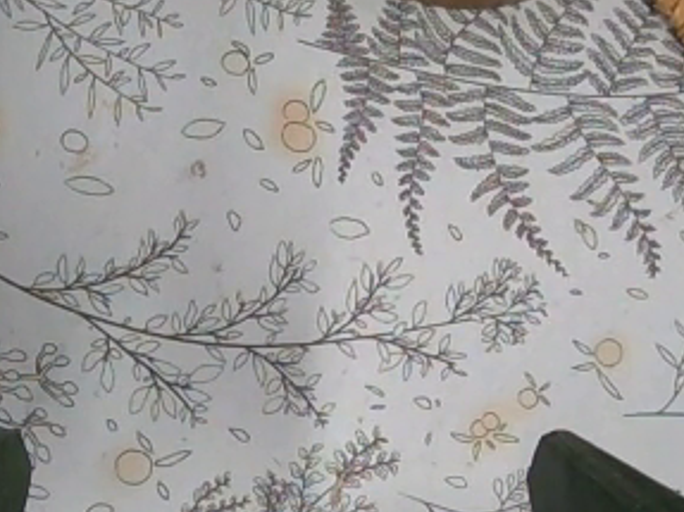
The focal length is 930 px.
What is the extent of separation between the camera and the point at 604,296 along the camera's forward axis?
0.863ft

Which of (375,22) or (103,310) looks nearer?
(103,310)

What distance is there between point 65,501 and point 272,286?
0.243ft

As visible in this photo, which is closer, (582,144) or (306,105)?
(306,105)

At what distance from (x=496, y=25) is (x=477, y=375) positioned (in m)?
0.095

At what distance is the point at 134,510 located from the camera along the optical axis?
0.224 metres

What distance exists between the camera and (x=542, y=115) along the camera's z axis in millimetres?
261

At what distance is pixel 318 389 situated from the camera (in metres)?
0.238

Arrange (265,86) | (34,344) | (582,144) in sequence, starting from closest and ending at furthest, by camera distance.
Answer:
(34,344)
(265,86)
(582,144)

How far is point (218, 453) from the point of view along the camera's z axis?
9.06 inches

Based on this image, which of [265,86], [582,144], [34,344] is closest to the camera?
[34,344]

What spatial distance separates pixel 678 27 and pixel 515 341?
0.100 metres

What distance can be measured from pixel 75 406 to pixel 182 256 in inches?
1.79

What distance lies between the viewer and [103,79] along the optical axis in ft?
0.748

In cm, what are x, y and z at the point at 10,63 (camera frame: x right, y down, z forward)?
(-7.9, -4.6, 22.2)

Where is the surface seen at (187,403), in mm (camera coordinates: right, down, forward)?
(-39, 37, 229)

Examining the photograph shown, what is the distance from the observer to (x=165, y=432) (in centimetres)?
22.7

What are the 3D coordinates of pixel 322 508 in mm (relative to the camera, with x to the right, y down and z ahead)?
(-5, 66, 237)

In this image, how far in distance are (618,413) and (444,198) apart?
0.259ft

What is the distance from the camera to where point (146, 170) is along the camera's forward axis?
23.0 cm

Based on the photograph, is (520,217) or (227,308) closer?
(227,308)

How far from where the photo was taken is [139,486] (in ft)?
0.735

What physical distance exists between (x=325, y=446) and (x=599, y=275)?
9.1 centimetres
